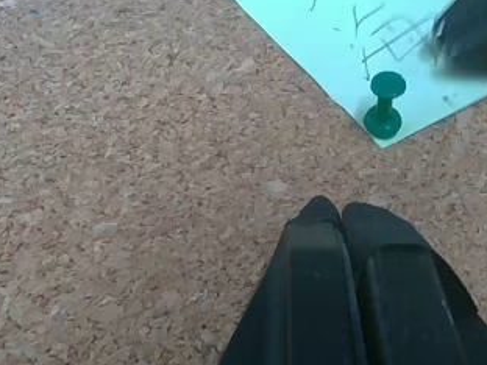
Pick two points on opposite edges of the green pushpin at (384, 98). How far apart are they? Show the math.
Physical span ≈ 1.4 cm
Edge pixels: (380, 137), (388, 72)
Span in the image = sqrt((388 - 380)^2 + (137 - 72)^2) = 65 px
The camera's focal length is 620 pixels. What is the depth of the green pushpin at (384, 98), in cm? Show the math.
Depth = focal length * physical span / span in the image = 620 * 1.4 / 65 = 13.4 cm
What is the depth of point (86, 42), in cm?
13.7
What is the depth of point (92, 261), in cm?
10.0
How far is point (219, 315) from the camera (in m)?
0.095
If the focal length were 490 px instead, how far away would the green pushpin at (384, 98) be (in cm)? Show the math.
Depth = focal length * physical span / span in the image = 490 * 1.4 / 65 = 10.6 cm
